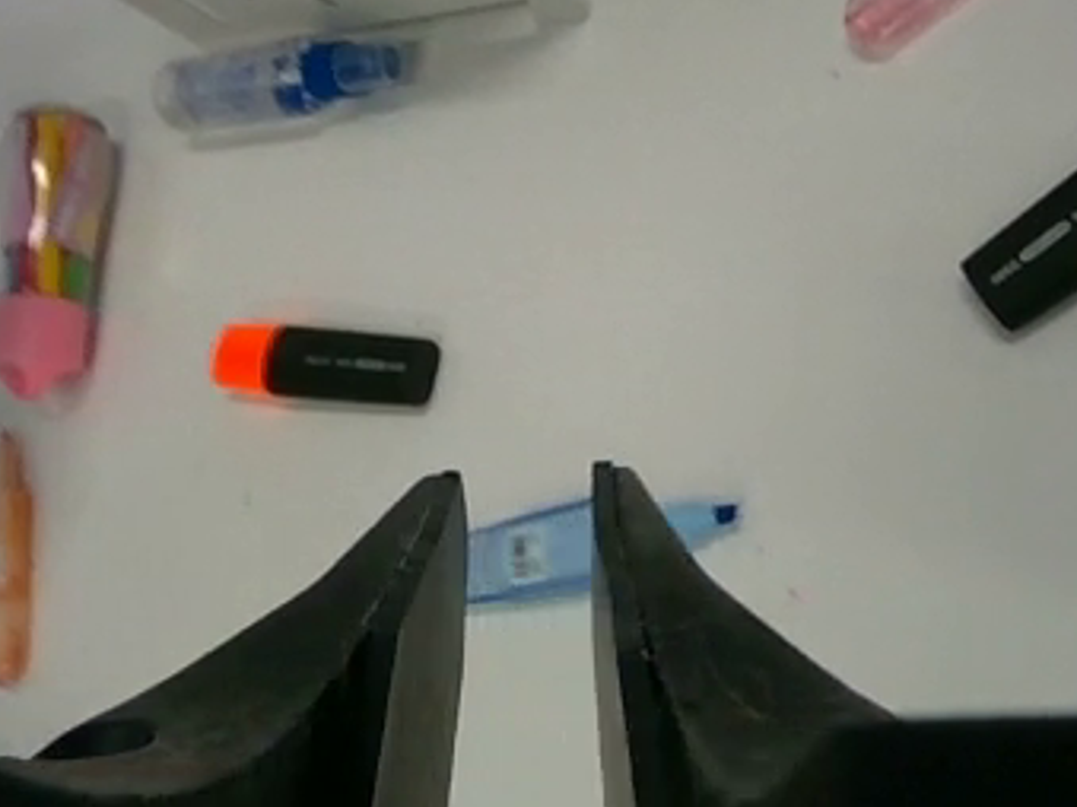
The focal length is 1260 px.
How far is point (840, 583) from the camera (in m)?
0.332
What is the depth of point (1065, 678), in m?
0.294
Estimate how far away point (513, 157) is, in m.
0.444
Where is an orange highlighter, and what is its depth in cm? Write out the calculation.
Position in the image: (11, 506)
Endpoints: (6, 433), (6, 684)
Size in pixels = 684 - 433 = 251 px
Real size: about 11.4 cm
Distance = focal length * real size / size in pixels = 1260 * 11.4 / 251 = 57.2 cm
